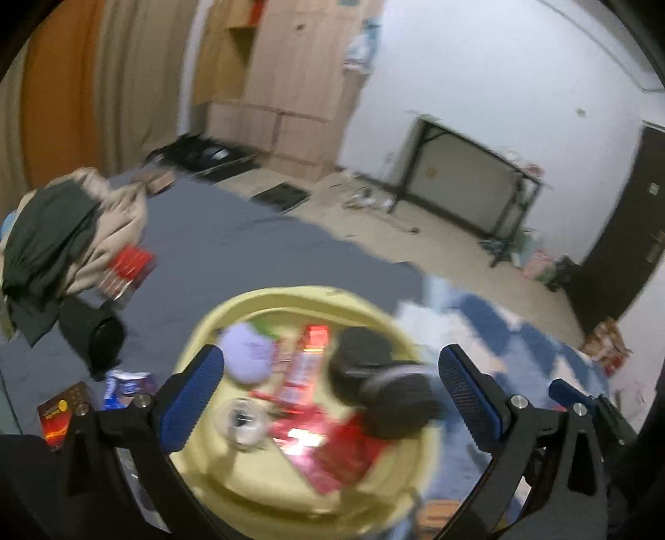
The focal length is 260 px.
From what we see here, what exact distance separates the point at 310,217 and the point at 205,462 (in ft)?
4.29

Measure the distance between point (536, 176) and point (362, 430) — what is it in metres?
1.63

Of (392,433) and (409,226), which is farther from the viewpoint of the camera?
(409,226)

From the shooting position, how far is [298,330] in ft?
0.96

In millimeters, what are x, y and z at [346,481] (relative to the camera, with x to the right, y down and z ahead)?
(15, 180, 169)

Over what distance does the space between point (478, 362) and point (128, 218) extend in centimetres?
56.1

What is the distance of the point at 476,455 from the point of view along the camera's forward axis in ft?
0.69

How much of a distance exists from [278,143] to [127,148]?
3.627 feet

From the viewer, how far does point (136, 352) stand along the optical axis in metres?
0.22

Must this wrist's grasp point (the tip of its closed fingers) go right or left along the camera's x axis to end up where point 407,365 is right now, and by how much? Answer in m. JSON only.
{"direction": "right", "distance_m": 0.069}

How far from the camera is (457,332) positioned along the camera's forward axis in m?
0.34

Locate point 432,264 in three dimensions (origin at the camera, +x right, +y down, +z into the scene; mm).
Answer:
(583, -54, 1368)

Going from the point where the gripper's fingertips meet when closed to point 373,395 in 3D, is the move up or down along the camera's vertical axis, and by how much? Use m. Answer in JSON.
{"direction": "down", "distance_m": 0.066}

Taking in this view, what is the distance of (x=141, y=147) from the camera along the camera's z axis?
1.30 metres

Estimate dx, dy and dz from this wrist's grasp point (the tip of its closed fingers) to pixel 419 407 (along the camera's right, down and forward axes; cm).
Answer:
(7.2, 7.1, 4.4)

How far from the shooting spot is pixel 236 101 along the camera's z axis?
1.51 meters

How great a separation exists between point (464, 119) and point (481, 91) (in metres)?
0.28

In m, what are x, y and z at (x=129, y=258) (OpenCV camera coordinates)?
(-0.267, -0.020, 0.269)

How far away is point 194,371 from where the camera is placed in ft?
0.27

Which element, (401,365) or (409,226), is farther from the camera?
(409,226)

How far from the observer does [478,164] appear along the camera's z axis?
156.8cm

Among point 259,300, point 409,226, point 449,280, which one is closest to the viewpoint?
point 259,300

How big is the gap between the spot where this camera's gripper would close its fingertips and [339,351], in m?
0.11

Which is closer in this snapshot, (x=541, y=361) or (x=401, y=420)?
(x=401, y=420)

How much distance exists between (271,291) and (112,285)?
0.21 m

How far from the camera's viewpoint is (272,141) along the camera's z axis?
5.342 ft

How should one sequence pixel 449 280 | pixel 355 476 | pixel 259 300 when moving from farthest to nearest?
pixel 449 280
pixel 259 300
pixel 355 476
